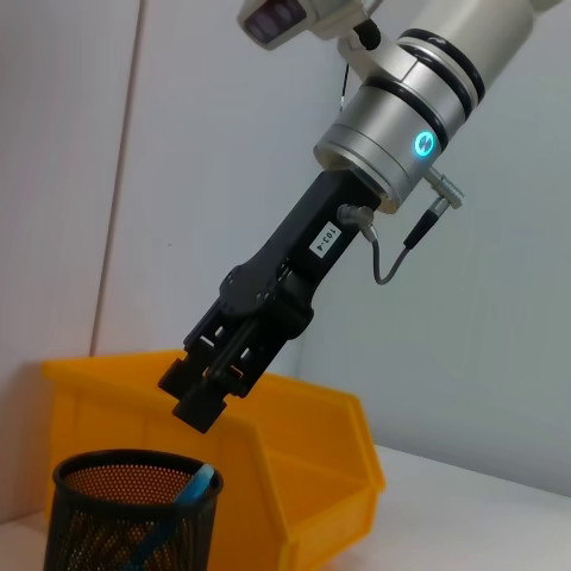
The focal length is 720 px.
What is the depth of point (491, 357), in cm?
85.5
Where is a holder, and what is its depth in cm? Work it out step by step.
Pixel: (131, 512)
Opposite edges: (51, 510), (215, 510)
Apparent span = 215 - 51 = 164 px
Actual span ≈ 7.5 cm
Depth = focal length · actual span / apparent span = 720 · 7.5 / 164 = 32.9 cm
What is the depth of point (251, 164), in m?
0.744
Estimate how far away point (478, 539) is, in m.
0.625
